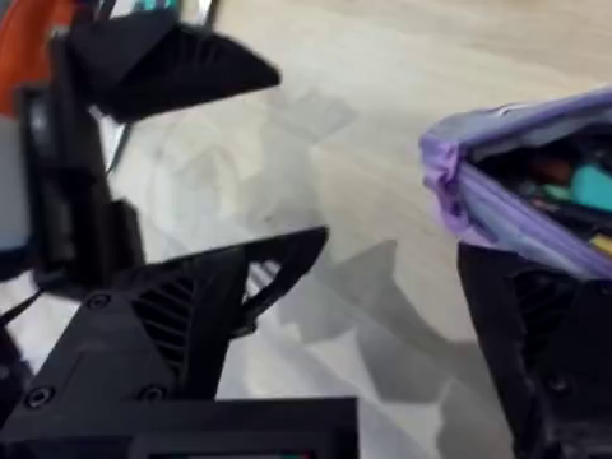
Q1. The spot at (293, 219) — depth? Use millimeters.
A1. 358

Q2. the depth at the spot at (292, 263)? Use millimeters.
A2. 232

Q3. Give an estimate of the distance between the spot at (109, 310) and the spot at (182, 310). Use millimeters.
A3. 21

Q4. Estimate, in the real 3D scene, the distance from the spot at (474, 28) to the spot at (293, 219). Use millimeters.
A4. 183

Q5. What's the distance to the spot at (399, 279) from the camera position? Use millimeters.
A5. 296

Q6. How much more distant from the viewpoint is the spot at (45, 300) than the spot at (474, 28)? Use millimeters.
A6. 275

